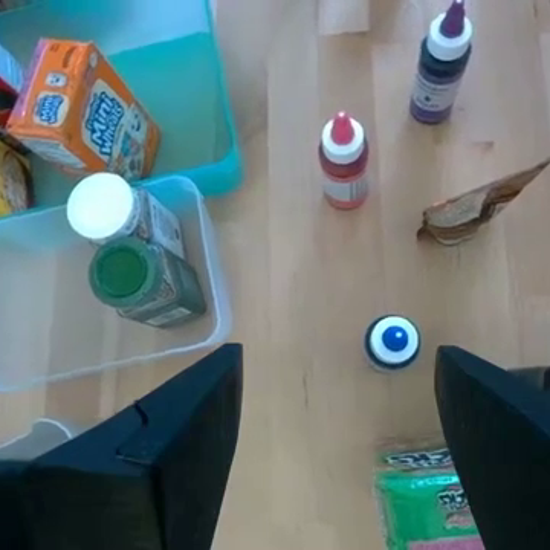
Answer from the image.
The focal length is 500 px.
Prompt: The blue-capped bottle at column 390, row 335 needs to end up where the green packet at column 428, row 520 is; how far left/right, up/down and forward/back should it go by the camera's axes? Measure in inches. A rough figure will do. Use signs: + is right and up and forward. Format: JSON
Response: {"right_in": 0, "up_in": -3, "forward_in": -2}

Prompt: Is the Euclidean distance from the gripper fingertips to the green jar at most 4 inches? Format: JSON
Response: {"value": false}

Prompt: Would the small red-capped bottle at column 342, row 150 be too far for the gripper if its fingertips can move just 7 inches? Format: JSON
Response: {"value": true}

